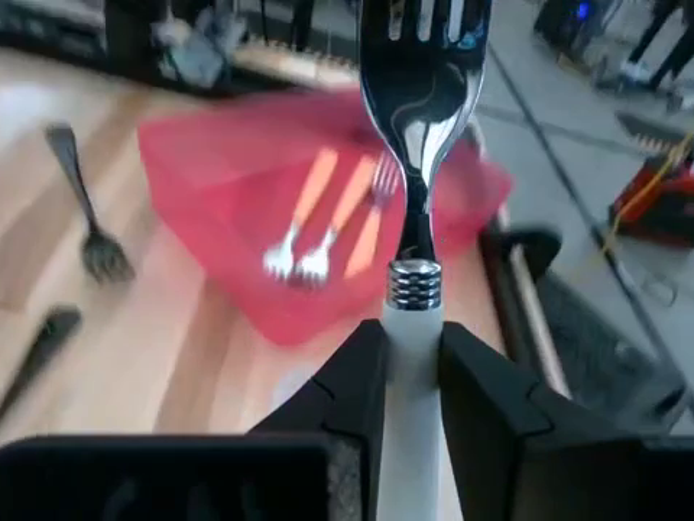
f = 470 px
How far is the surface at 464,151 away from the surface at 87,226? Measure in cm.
32.2
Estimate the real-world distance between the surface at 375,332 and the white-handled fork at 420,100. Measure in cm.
4.7
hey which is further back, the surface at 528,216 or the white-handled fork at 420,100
surface at 528,216
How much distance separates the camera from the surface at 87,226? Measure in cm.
33.5
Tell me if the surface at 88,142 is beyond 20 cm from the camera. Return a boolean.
True
